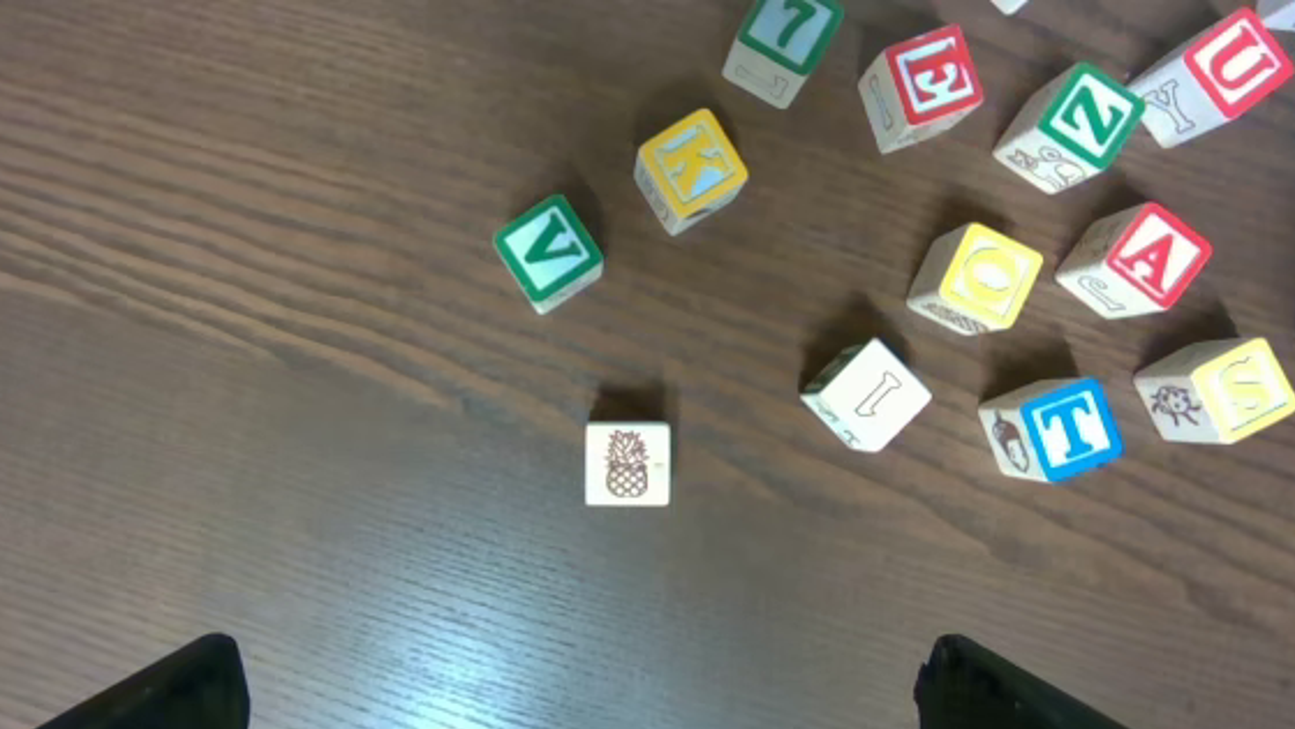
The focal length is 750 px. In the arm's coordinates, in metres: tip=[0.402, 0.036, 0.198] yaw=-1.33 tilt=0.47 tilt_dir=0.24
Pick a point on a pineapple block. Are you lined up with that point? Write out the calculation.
Pineapple block: at (630, 447)
Going straight down, the gripper lands at: (572, 510)
Gap right in the image ~ 0.020 m
Gap up in the image ~ 0.026 m
Image right, in the arm's axes = (cos(yaw), sin(yaw)) = (cos(-1.33), sin(-1.33)) = (0.238, -0.971)
Image up, in the arm's axes = (-sin(yaw), cos(yaw)) = (0.971, 0.238)
Move = gap right * image right + gap up * image up = 0.020 * (0.238, -0.971) + 0.026 * (0.971, 0.238) = (0.030, -0.013) m
Goal = tip + move = (0.402, 0.036) + (0.030, -0.013) = (0.432, 0.023) m
Distance to move = sqrt(0.030**2 + (-0.013)**2) = 0.033 m
Lined up (within 0.02 m)? 0.033 >= 0.02, so no
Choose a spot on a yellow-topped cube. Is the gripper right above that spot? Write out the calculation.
Yellow-topped cube: at (692, 170)
Going straight down, the gripper lands at: (572, 510)
Gap right in the image ~ 0.041 m
Gap up in the image ~ 0.126 m
Image right, in the arm's axes = (cos(yaw), sin(yaw)) = (cos(-1.33), sin(-1.33)) = (0.238, -0.971)
Image up, in the arm's axes = (-sin(yaw), cos(yaw)) = (0.971, 0.238)
Move = gap right * image right + gap up * image up = 0.041 * (0.238, -0.971) + 0.126 * (0.971, 0.238) = (0.132, -0.010) m
Goal = tip + move = (0.402, 0.036) + (0.132, -0.010) = (0.534, 0.026) m
Distance to move = sqrt(0.132**2 + (-0.010)**2) = 0.132 m
Lined up (within 0.02 m)? 0.132 >= 0.02, so no
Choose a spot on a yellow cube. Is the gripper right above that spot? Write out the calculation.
Yellow cube: at (1215, 392)
Going straight down, the gripper lands at: (572, 510)
Gap right in the image ~ 0.230 m
Gap up in the image ~ 0.049 m
Image right, in the arm's axes = (cos(yaw), sin(yaw)) = (cos(-1.33), sin(-1.33)) = (0.238, -0.971)
Image up, in the arm's axes = (-sin(yaw), cos(yaw)) = (0.971, 0.238)
Move = gap right * image right + gap up * image up = 0.230 * (0.238, -0.971) + 0.049 * (0.971, 0.238) = (0.102, -0.212) m
Goal = tip + move = (0.402, 0.036) + (0.102, -0.212) = (0.504, -0.176) m
Distance to move = sqrt(0.102**2 + (-0.212)**2) = 0.235 m
Lined up (within 0.02 m)? 0.235 >= 0.02, so no
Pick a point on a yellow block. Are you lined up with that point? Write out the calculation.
Yellow block: at (995, 264)
Going straight down, the gripper lands at: (572, 510)
Gap right in the image ~ 0.150 m
Gap up in the image ~ 0.094 m
Image right, in the arm's axes = (cos(yaw), sin(yaw)) = (cos(-1.33), sin(-1.33)) = (0.238, -0.971)
Image up, in the arm's axes = (-sin(yaw), cos(yaw)) = (0.971, 0.238)
Move = gap right * image right + gap up * image up = 0.150 * (0.238, -0.971) + 0.094 * (0.971, 0.238) = (0.127, -0.123) m
Goal = tip + move = (0.402, 0.036) + (0.127, -0.123) = (0.529, -0.087) m
Distance to move = sqrt(0.127**2 + (-0.123)**2) = 0.177 m
Lined up (within 0.02 m)? 0.177 >= 0.02, so no
